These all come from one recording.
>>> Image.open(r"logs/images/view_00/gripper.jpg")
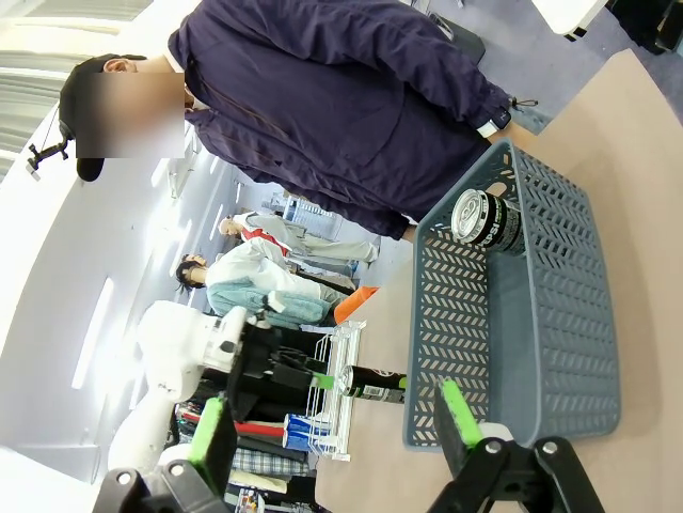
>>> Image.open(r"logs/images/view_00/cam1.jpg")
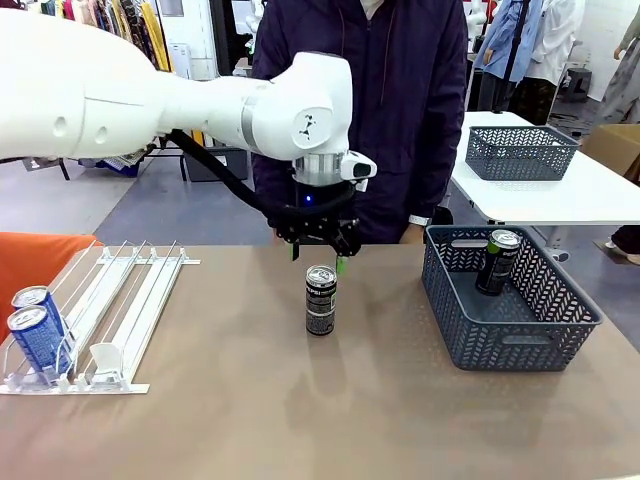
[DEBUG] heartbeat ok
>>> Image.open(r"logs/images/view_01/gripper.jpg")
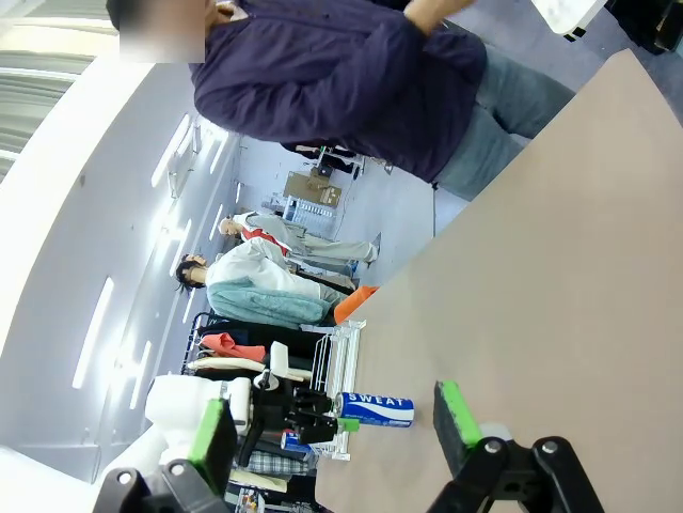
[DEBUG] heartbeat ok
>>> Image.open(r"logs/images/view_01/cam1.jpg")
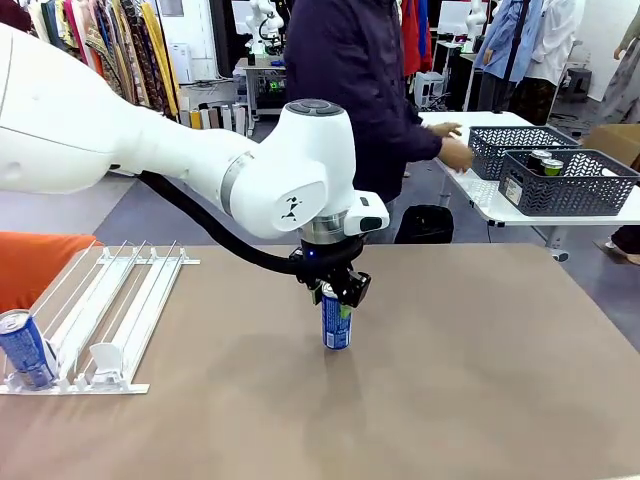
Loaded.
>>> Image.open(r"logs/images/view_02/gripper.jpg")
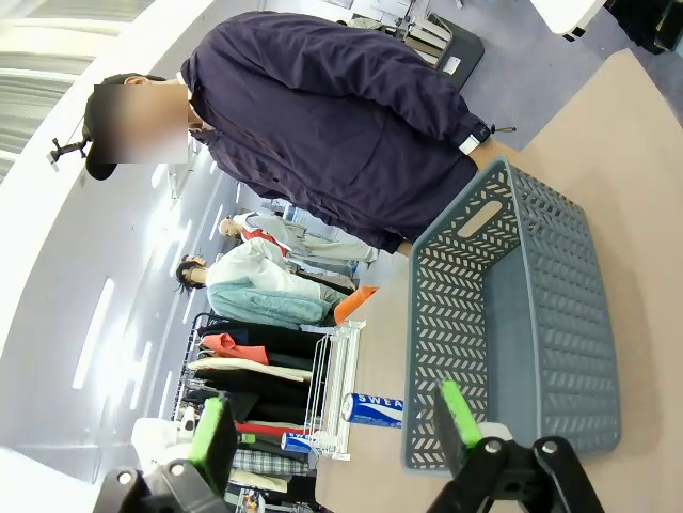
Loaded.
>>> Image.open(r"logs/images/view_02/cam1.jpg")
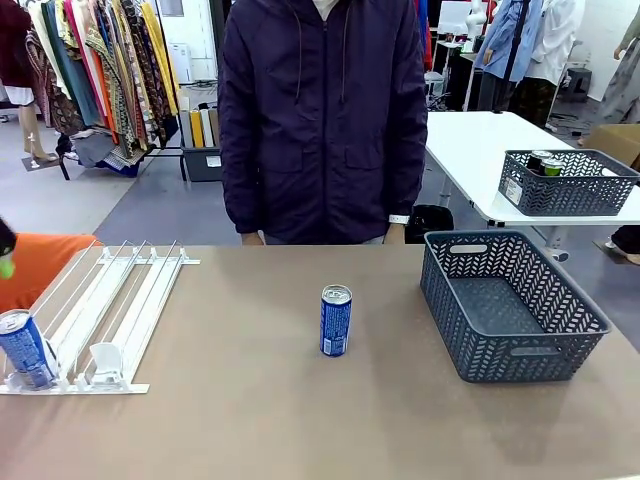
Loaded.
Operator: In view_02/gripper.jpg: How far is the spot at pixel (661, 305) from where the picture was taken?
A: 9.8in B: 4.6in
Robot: A
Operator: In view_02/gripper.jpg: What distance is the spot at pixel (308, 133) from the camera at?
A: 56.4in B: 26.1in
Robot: B
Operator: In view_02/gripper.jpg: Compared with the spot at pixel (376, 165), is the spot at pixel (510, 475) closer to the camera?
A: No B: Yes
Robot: B
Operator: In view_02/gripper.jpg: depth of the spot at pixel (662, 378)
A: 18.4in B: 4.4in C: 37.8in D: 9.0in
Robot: D
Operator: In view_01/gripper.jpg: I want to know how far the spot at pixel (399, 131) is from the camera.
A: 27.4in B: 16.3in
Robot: A
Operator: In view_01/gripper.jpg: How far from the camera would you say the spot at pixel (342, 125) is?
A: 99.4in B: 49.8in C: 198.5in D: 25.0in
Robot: D
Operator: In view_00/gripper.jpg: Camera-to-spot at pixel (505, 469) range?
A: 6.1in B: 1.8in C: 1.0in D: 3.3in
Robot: D
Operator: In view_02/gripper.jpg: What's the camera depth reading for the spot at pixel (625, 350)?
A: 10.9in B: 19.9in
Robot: A
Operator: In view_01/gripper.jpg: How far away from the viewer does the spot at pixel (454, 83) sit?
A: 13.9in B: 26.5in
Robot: B
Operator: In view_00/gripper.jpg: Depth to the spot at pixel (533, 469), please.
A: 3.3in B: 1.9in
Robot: A
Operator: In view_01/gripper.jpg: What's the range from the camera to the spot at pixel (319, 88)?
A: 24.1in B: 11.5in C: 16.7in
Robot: A
